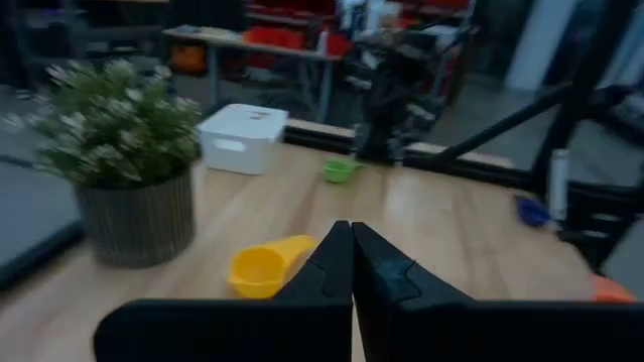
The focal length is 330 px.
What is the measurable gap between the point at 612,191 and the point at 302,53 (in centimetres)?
238.3

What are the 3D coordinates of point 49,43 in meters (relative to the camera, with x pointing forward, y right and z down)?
(2.521, -2.101, -1.058)

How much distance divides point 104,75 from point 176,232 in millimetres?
196

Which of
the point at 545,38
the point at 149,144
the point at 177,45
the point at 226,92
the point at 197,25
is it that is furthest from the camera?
the point at 545,38

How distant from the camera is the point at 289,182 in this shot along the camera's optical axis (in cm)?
63.9

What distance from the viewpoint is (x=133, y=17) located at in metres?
2.949

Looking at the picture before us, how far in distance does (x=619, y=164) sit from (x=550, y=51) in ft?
6.628

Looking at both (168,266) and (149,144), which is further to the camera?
(168,266)

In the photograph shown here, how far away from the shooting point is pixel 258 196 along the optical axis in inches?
22.87

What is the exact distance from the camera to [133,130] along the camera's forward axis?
317 millimetres

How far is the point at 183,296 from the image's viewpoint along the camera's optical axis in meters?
0.373

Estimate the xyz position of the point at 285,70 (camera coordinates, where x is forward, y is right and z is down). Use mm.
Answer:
(3595, -398, -1218)

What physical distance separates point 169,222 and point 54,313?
0.141 meters

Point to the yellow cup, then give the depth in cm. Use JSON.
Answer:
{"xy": [264, 270], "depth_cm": 40.2}

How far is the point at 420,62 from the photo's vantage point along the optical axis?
547 mm

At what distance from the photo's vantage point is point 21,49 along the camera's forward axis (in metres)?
2.438

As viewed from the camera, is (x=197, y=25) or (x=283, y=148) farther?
(x=197, y=25)

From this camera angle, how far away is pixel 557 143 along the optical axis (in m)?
0.683
